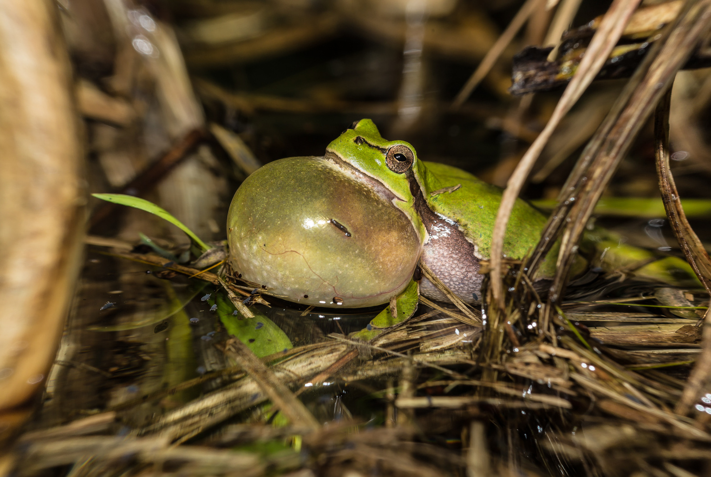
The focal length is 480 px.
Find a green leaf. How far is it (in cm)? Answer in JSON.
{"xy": [153, 211], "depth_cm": 5.7}
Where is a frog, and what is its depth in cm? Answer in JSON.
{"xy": [387, 229], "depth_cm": 5.4}
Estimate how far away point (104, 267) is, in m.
0.061
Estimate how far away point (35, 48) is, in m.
0.042
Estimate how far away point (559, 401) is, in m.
0.045
